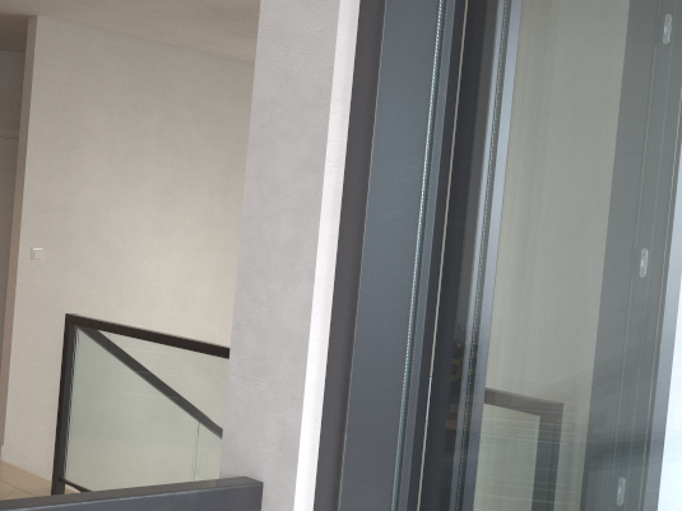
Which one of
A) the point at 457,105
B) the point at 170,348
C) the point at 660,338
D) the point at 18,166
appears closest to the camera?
the point at 660,338

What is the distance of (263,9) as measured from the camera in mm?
1953

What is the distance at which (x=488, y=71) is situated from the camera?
5.92 feet

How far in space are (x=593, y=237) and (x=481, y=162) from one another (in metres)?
0.25

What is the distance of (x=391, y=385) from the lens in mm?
1879

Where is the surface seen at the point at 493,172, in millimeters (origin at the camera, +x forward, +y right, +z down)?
(1786, 240, -130)

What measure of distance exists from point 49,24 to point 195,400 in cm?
286

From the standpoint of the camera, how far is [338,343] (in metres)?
1.83

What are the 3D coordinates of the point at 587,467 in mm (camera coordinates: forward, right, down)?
(1632, 356, 306)

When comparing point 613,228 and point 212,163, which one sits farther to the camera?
point 212,163

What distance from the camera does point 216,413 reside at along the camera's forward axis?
5071mm

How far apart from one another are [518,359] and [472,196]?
0.27m

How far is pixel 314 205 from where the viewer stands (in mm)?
1831

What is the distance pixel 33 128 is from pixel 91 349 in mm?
1681

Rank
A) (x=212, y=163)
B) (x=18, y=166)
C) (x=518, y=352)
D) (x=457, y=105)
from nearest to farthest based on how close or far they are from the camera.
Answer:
(x=518, y=352) < (x=457, y=105) < (x=18, y=166) < (x=212, y=163)

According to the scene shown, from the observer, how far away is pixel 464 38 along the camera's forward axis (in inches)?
72.7

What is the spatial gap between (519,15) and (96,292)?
5762 millimetres

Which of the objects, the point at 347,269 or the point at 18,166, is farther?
the point at 18,166

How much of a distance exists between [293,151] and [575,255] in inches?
19.7

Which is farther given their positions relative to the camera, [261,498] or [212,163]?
[212,163]

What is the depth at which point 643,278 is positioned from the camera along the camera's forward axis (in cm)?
159

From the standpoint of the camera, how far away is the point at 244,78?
25.9 feet

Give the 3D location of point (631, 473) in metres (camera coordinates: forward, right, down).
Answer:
(1.58, 0.41, 0.31)
